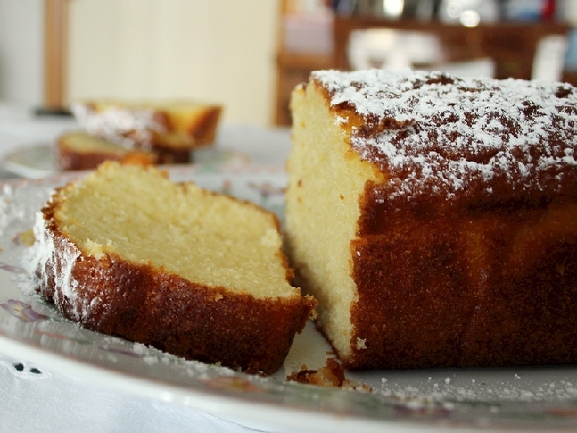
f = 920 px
Which is the more distant of the white ceramic plate at (48, 163) and the cake crumb at (321, 375)?
Options: the cake crumb | the white ceramic plate
the white ceramic plate
So how far is the cake crumb at (321, 375) from the white ceramic plate at (48, 163)?
Options: 10.3in | 17.5in
10.3in
